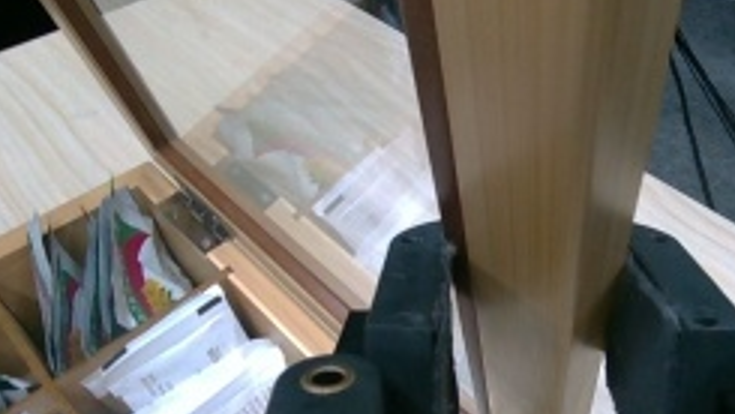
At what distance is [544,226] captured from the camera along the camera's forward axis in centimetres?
7.3

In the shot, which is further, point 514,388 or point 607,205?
point 514,388

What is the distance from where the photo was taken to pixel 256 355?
9.79 inches

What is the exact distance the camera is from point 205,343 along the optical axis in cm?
25.7

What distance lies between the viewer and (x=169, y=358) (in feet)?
0.823

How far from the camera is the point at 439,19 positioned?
6.3cm

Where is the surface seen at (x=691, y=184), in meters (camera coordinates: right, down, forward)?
(0.649, -0.047, 1.228)

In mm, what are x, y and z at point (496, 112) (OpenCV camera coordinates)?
(13, -10, 66)

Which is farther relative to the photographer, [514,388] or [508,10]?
[514,388]

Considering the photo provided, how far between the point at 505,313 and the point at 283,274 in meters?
0.172

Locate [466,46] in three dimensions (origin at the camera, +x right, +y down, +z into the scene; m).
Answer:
(0.010, -0.016, 0.063)

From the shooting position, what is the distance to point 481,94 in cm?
6.6

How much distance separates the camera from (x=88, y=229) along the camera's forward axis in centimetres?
29.1

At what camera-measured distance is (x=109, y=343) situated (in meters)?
0.243

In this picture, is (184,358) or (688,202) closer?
(184,358)

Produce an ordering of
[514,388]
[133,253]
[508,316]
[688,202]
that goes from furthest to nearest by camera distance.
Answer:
[688,202]
[133,253]
[514,388]
[508,316]

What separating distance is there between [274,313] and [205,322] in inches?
1.10

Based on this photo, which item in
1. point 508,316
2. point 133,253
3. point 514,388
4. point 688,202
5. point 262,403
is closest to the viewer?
point 508,316

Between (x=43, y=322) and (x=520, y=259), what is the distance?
0.237 meters

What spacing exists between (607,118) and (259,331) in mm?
218

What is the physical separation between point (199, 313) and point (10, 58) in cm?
35.2

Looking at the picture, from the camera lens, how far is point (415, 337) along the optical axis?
71mm

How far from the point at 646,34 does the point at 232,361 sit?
8.99 inches
